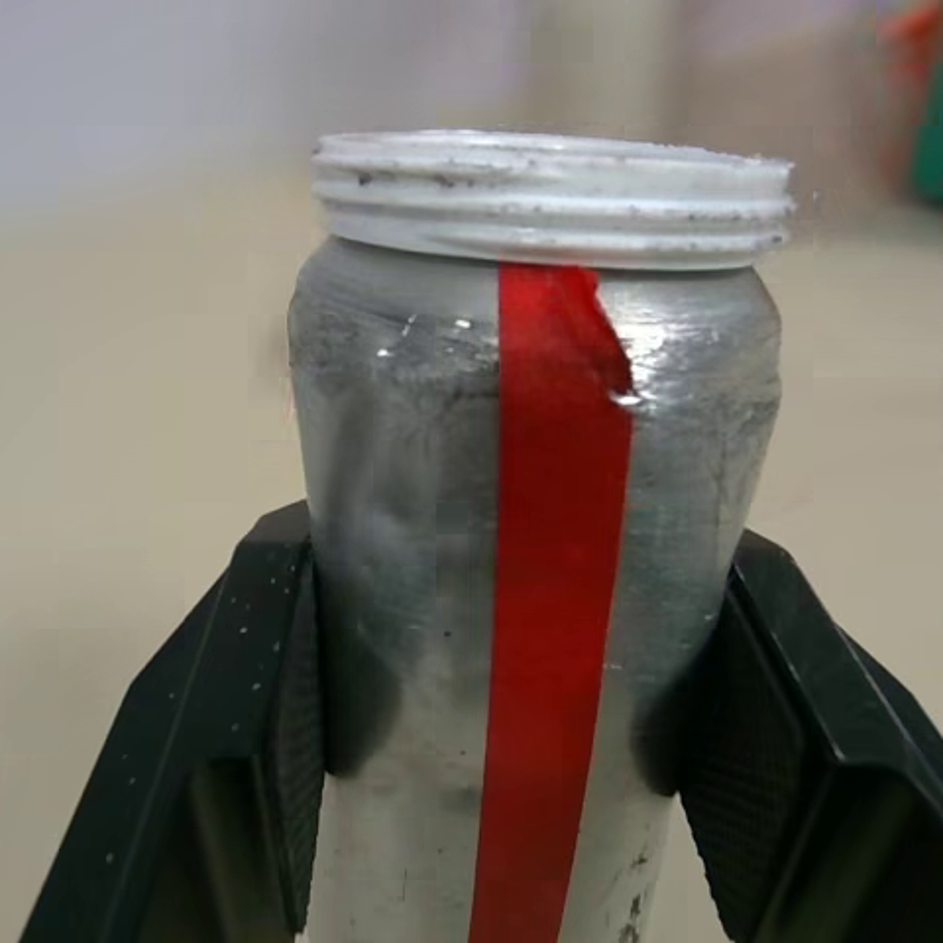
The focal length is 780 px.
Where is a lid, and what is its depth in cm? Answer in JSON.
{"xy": [472, 195], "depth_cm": 5.8}
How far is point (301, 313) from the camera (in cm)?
6.6
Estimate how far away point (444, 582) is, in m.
0.063
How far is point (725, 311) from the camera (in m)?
0.061
